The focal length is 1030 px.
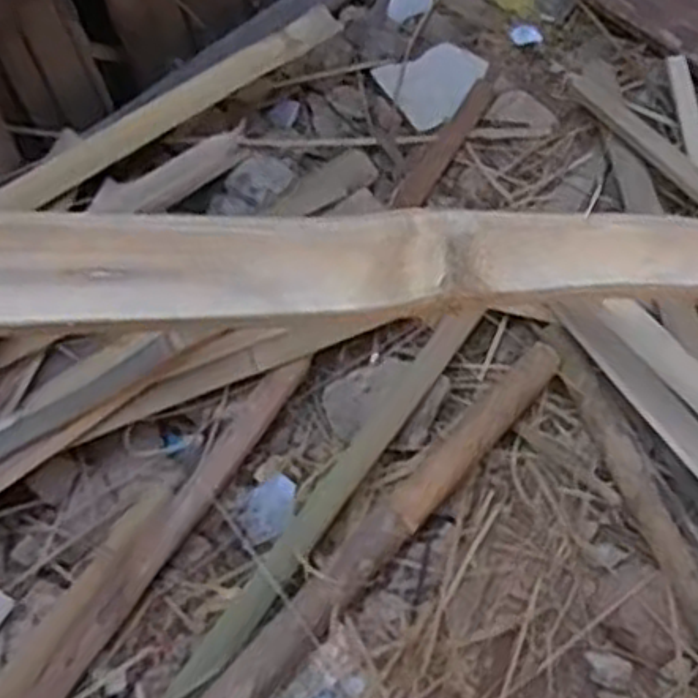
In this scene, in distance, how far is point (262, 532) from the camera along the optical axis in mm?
875

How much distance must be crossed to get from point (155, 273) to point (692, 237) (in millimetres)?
202

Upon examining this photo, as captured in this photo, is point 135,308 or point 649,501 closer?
point 135,308

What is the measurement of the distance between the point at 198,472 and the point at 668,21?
0.702 meters

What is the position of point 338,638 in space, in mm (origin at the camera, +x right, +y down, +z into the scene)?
(-5, 213, 804)

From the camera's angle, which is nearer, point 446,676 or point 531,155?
point 446,676

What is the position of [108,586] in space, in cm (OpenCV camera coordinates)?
(-17.4, 17.1, 81.0)

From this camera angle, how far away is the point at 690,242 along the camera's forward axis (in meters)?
0.367

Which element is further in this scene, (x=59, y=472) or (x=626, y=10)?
(x=626, y=10)

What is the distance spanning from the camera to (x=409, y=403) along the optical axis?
884mm

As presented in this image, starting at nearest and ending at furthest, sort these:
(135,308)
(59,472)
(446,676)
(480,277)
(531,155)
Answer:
(135,308), (480,277), (446,676), (59,472), (531,155)

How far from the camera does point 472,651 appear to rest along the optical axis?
2.680 ft

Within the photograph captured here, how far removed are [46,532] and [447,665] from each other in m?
0.333

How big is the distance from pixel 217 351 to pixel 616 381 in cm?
34.5

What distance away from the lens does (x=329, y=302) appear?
29.2 cm

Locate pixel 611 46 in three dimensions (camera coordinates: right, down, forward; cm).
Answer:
(29.9, -34.4, 112.0)

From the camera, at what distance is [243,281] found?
0.280m

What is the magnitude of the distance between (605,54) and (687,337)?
0.386 m

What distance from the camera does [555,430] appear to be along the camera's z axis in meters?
0.913

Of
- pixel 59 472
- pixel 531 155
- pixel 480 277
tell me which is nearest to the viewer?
pixel 480 277

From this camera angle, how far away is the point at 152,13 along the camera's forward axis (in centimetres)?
101.5

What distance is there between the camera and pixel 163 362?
0.847 m

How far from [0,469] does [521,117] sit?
59.5cm
